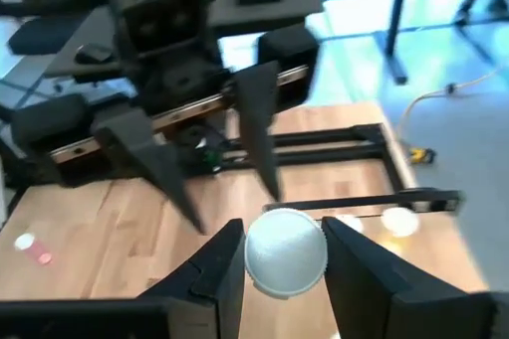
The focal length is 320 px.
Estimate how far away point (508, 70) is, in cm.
213.4
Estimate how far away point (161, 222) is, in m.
0.570
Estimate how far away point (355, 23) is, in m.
2.854
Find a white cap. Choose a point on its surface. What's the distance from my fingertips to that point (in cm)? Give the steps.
Where the fingertips would meet: pixel (285, 230), depth ≈ 10.9 cm
White cap: pixel (286, 245), depth ≈ 9.3 cm
Forward = object depth - fingertip depth = 9.3 - 10.9 = -1.6 cm
Right of the fingertips ≈ -0.1 cm
Down from the fingertips ≈ 0.1 cm
Straight-line distance = √(forward² + right² + down²) = √((-1.6)² + (-0.1)² + 0.1²) = 1.6 cm
